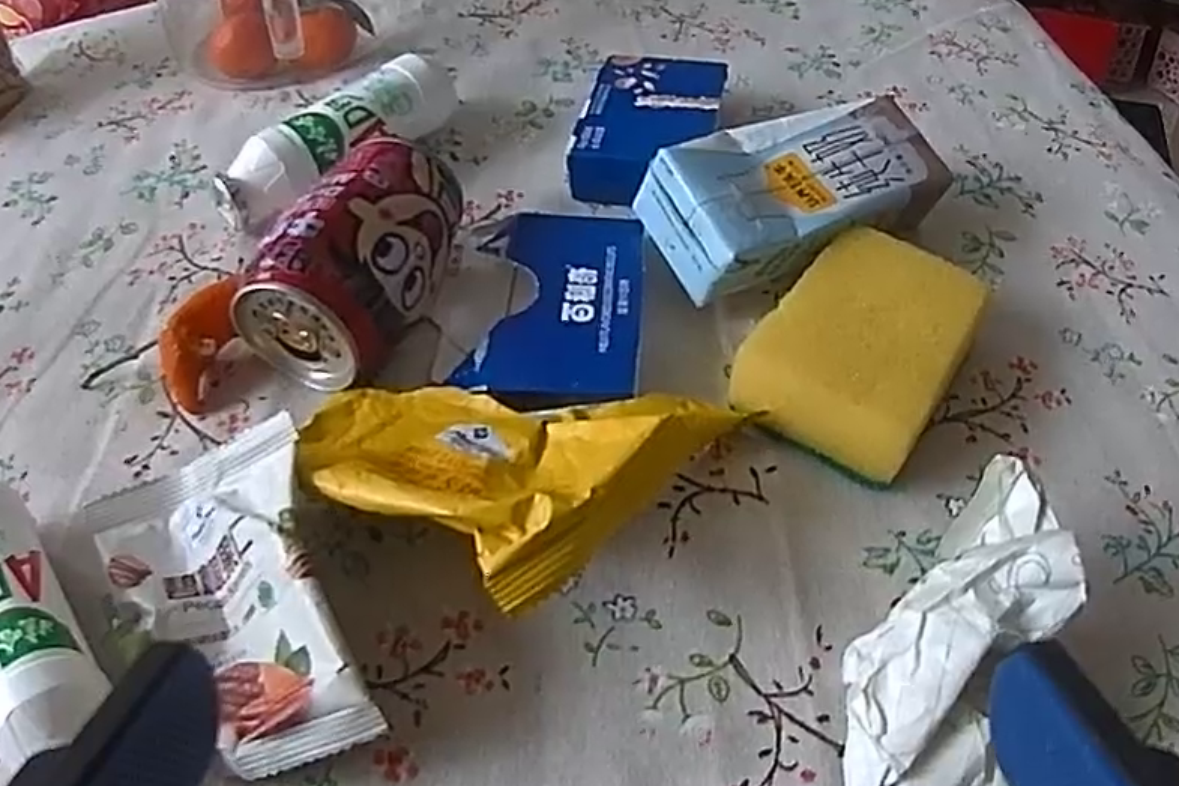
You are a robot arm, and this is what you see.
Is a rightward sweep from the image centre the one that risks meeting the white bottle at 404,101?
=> No.
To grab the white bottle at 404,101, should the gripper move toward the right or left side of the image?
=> Left.
